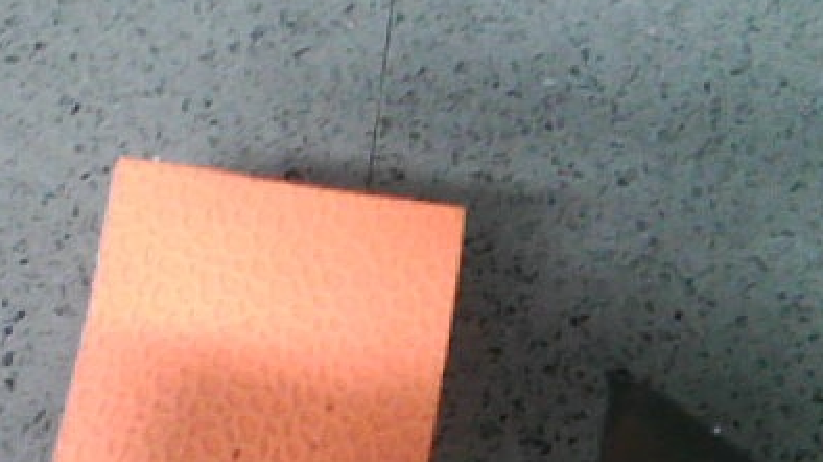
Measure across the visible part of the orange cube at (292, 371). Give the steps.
Physical size ≈ 5.9 cm
Opposite edges: (83, 340), (439, 394)
Size in the image = √((439 - 83)² + (394 - 340)²) = 360 px
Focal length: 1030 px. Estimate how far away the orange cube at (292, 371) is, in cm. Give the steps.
Distance = focal length × physical size / size in the image = 1030 × 5.9 / 360 = 16.9 cm
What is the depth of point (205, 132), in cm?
24.2
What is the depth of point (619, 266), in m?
0.230
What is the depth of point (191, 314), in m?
0.172
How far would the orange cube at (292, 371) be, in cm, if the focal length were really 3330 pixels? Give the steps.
Distance = focal length × physical size / size in the image = 3330 × 5.9 / 360 = 54.6 cm
